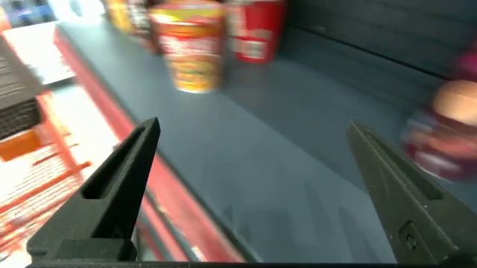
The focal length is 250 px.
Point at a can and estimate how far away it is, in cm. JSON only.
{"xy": [188, 21], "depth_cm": 29.6}
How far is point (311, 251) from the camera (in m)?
0.20
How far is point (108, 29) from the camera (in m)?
0.55
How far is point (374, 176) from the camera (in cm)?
10.0
